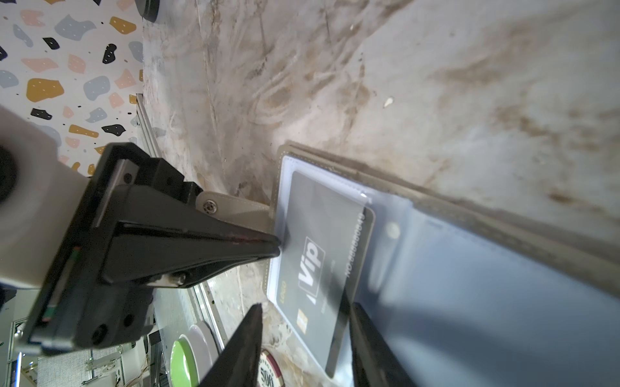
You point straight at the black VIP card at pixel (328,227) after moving 1cm to the right and 3cm up.
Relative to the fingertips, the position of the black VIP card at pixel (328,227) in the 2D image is higher.
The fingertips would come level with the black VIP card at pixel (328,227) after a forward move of 2cm.
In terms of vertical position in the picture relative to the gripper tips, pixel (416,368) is further down.
